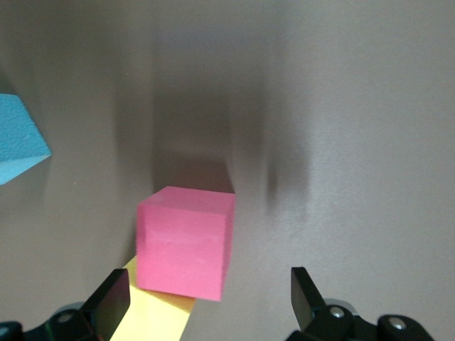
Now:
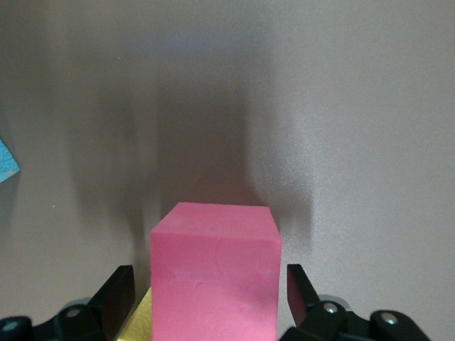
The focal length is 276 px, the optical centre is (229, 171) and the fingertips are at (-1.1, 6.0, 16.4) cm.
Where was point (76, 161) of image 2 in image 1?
[93, 150]
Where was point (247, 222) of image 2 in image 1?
[211, 203]
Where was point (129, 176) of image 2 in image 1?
[131, 164]
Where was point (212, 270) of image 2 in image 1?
[178, 234]
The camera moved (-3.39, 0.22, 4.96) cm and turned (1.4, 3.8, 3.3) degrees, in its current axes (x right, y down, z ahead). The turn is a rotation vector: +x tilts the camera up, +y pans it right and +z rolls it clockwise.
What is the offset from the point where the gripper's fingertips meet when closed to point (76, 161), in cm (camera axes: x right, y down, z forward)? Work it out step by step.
In image 1: (93, 150)
Lens distortion: small
Without the rotation = (93, 150) rotated by (-1.4, -3.8, -3.3) degrees = (69, 165)
Disparity in x = 69 − 76 = -7 px, too small to triangulate
Depth ≈ 18.2 cm
Right of the camera = (x − centre x) × depth ÷ focal length = (76 − 229) × 18.2 ÷ 276 = -10.1 cm
Down from the camera = (y − centre y) × depth ÷ focal length = (161 − 171) × 18.2 ÷ 276 = -0.7 cm
Offset = (right, down, depth) − fingertips = (-10.1, -0.7, 18.2) − (-1.1, 6.0, 16.4) = (-9.0, -6.7, 1.8) cm
Between the fingers? no
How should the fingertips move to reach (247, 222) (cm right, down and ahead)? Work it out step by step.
In image 1: (211, 203)
Lens distortion: small
Without the rotation = (211, 203) rotated by (-1.4, -3.8, -3.3) degrees = (195, 212)
Disparity in x = 195 − 247 = -52 px
Pixels from centre = 195 − 229 = -34 px
Depth = (focal length × move right − pixels from centre × move ahead) ÷ disparity = (276 × (-3.39) − (-34) × 4.96) ÷ (-52) = (-935.64 − (-168.64)) ÷ (-52) = -767 ÷ (-52) = 14.8 cm
Right of the camera = (x − centre x) × depth ÷ focal length = (247 − 229) × 14.8 ÷ 276 = 1.0 cm
Down from the camera = (y − centre y) × depth ÷ focal length = (222 − 171) × 14.8 ÷ 276 = 2.7 cm
Offset = (right, down, depth) − fingertips = (1.0, 2.7, 14.8) − (-1.1, 6.0, 16.4) = (2.1, -3.3, -1.6) cm
Between the fingers? no
